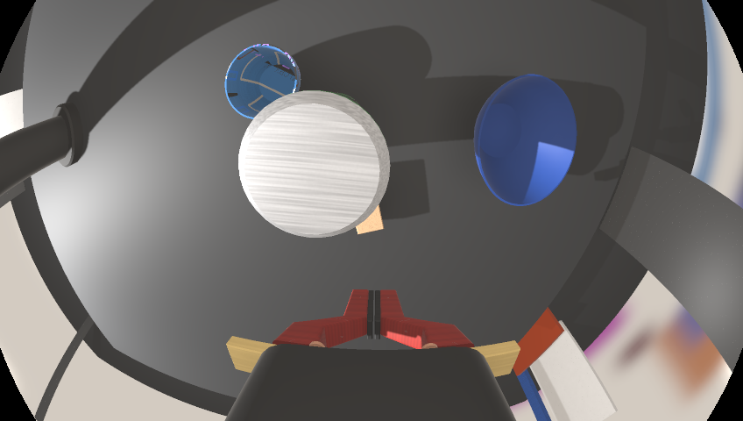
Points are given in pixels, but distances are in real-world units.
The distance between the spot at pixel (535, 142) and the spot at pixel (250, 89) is 25.9 cm.
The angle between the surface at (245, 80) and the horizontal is 76°.
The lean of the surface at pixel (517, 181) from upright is 27°.
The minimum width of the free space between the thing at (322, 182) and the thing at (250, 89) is 0.7 cm.
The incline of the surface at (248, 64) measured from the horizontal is 80°.
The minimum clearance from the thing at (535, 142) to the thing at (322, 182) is 7.4 cm.
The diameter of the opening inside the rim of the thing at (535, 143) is 10.5 cm.
